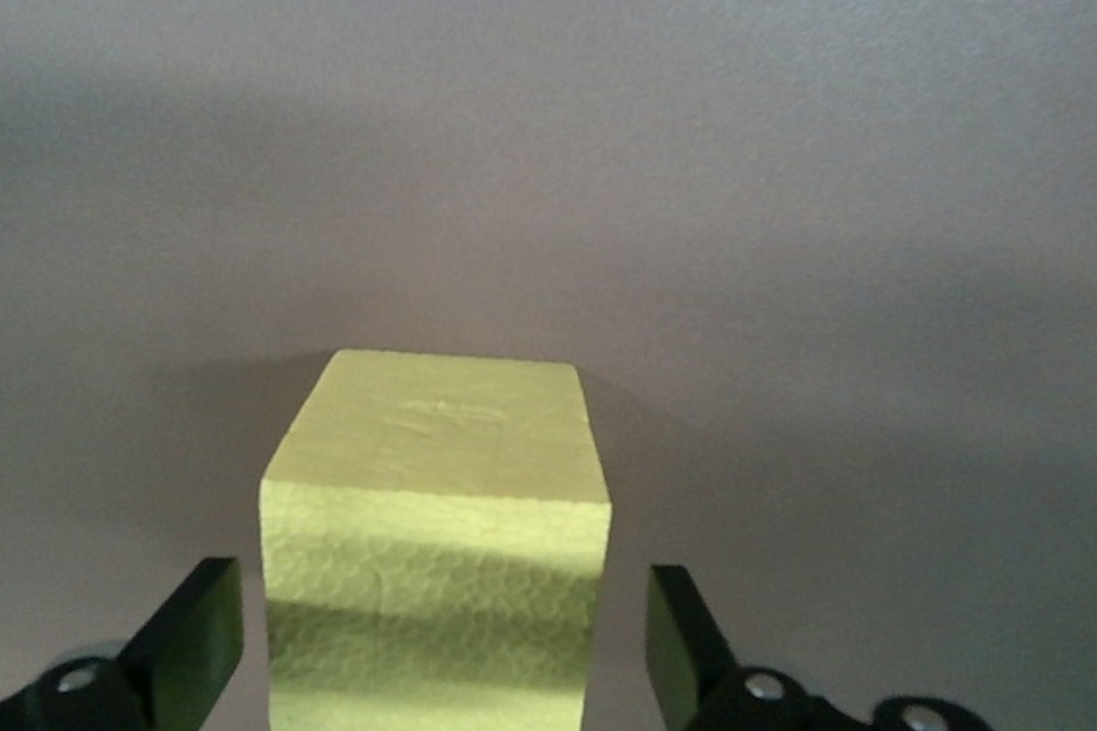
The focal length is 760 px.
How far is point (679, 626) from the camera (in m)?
0.128
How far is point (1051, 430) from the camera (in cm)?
18.5
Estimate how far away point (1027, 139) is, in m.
0.161
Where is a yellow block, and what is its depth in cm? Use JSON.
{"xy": [436, 510], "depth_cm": 12.0}
